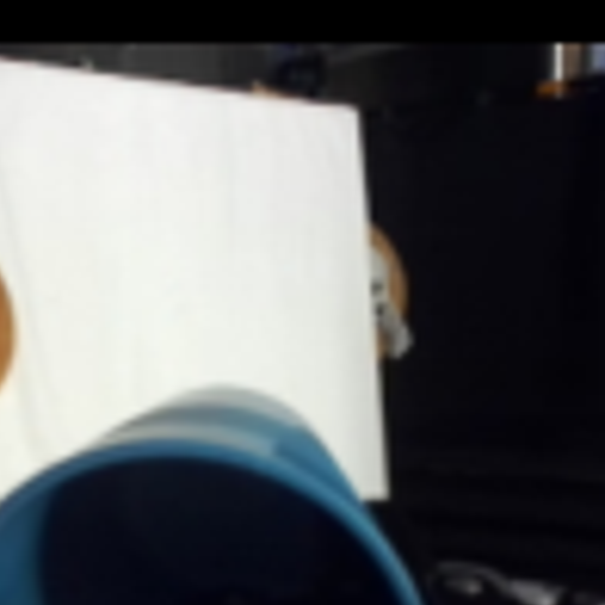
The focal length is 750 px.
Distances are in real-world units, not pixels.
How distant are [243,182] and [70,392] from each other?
23.9cm

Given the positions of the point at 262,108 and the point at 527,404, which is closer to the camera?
the point at 262,108

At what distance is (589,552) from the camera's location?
110.5 centimetres

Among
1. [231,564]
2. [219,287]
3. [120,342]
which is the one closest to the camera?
[231,564]

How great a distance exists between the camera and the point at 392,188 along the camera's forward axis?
2080 millimetres

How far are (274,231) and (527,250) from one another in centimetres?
139.4

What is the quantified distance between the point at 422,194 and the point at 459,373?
1.551ft

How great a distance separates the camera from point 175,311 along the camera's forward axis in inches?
20.09

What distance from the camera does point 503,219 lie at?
6.335 ft

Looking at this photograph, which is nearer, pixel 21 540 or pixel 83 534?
pixel 21 540

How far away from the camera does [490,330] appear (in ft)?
6.446

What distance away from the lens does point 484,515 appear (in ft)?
3.910

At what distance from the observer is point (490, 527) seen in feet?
3.884

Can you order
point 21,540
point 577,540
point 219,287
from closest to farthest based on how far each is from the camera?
point 21,540 → point 219,287 → point 577,540

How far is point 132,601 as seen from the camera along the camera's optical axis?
15.6 cm

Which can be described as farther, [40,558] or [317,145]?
[317,145]

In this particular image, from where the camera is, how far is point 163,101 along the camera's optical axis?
0.520 meters

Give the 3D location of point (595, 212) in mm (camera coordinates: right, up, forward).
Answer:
(656, 191, 1816)

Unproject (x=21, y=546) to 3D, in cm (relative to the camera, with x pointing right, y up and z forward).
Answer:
(-4.9, -4.2, 12.3)

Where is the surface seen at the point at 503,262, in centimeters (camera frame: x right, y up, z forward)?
(48.9, 9.0, 193.7)

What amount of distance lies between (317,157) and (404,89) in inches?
65.77

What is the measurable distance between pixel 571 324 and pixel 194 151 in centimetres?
151.2

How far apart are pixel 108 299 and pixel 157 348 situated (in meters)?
0.052
